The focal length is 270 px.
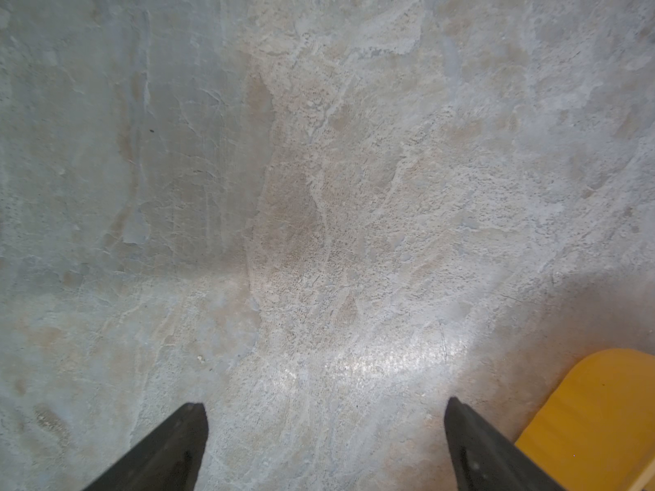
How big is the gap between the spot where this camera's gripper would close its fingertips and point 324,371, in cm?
8.2

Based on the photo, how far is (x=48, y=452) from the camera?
6.35 inches

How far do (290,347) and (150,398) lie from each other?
0.287 ft

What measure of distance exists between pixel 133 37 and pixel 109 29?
0.44 inches

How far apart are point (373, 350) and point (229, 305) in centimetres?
9.3

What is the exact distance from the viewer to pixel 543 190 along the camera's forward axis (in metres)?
0.173

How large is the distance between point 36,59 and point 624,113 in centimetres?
33.2

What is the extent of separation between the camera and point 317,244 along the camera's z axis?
0.535ft

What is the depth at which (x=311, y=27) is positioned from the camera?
0.489ft

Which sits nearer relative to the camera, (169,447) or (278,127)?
(169,447)

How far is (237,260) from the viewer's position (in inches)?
6.29

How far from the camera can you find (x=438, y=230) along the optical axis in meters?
0.169

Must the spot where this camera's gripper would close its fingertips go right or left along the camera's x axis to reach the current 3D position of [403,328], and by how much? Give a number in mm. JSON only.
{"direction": "right", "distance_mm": 47}

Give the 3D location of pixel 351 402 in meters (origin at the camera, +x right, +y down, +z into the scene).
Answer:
(0.016, 0.096, 0.177)

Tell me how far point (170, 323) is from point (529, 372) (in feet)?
0.777

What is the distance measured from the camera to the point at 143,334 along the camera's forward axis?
0.159 metres

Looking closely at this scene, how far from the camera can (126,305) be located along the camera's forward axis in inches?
6.18

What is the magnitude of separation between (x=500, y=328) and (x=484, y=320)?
1.3 cm

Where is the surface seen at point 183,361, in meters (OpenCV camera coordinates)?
(-0.086, 0.065, 0.163)

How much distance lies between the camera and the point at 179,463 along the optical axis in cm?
8.2

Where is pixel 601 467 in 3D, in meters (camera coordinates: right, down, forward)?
(0.144, 0.109, 0.140)

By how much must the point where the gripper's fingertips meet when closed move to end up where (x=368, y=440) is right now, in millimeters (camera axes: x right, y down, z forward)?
(27, 70, 87)

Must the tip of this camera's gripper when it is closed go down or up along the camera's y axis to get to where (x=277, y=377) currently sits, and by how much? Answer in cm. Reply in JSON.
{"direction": "down", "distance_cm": 2.5}

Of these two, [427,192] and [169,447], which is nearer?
[169,447]

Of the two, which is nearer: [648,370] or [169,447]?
[169,447]
